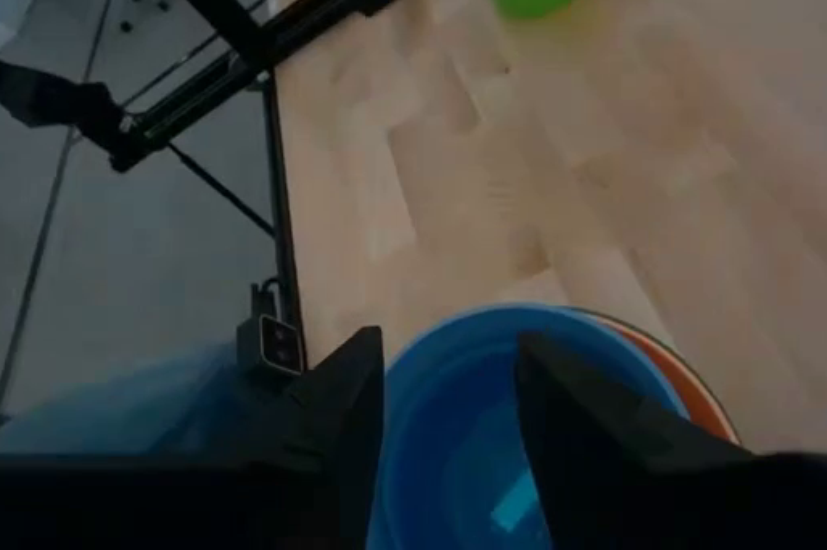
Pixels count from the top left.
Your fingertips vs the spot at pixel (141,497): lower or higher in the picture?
Higher.
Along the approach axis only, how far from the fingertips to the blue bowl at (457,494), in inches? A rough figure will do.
4 inches.
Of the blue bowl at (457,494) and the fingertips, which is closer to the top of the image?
The fingertips.
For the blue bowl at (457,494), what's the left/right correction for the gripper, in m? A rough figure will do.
0.02 metres to the right.
